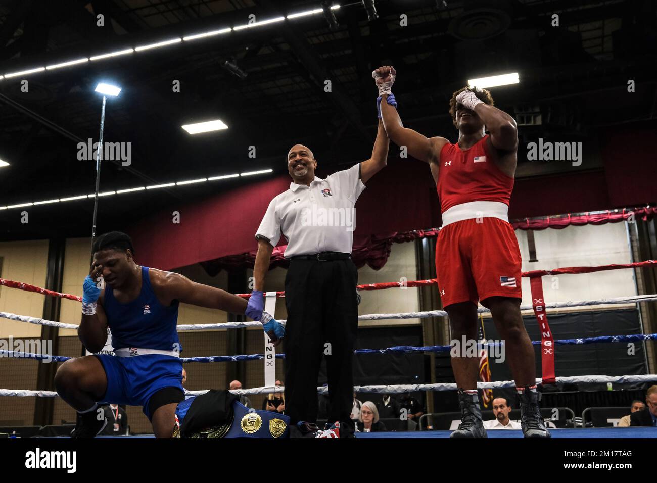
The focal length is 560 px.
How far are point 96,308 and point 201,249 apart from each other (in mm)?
5667

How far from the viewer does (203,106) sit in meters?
7.02

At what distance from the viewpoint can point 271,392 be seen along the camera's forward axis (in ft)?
12.1

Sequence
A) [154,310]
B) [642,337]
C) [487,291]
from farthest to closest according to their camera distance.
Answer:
[642,337]
[154,310]
[487,291]

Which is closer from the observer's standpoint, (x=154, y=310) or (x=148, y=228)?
(x=154, y=310)

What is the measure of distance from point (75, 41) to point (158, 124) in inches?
63.7

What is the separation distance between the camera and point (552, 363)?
10.9 ft

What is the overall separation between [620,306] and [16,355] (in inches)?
328

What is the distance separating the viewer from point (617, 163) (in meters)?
6.23

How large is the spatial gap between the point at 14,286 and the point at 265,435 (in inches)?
100

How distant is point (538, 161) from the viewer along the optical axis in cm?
691

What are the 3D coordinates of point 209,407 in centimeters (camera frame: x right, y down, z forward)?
(-42, 59, 197)

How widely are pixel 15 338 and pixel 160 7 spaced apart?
7.13 metres

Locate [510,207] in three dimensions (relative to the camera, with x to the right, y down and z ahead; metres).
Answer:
(2.18, -0.40, 6.69)

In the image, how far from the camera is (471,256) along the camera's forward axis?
2.12 metres

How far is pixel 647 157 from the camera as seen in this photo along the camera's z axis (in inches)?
240

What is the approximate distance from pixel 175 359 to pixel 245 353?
7.61m

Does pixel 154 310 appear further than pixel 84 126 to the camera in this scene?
No

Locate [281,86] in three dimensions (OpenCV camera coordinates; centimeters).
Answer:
(-65, -214, 768)

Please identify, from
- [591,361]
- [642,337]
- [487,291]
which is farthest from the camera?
[591,361]

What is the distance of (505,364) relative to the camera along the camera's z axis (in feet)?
28.6

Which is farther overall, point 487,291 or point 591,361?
point 591,361

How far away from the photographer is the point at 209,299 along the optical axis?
8.07 feet
